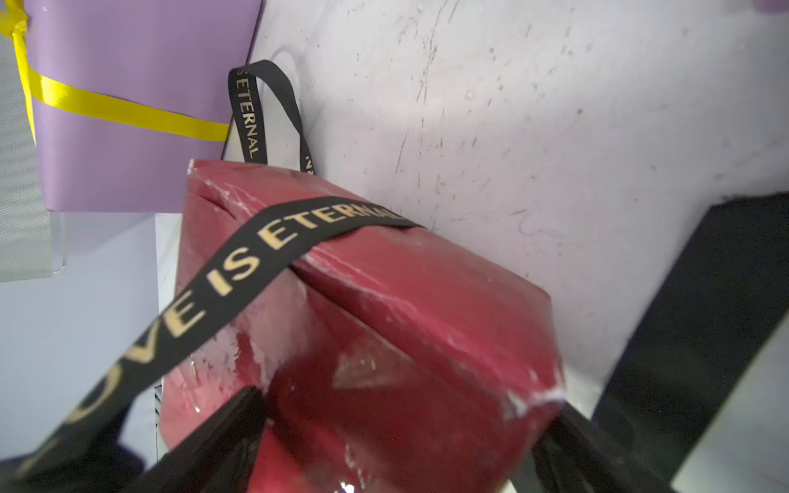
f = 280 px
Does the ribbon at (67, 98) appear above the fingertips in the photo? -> Yes.
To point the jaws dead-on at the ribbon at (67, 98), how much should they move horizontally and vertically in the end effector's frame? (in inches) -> It's 9.7 in left and 3.3 in up in the gripper's frame.
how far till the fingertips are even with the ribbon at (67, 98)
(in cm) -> 16.8 cm.
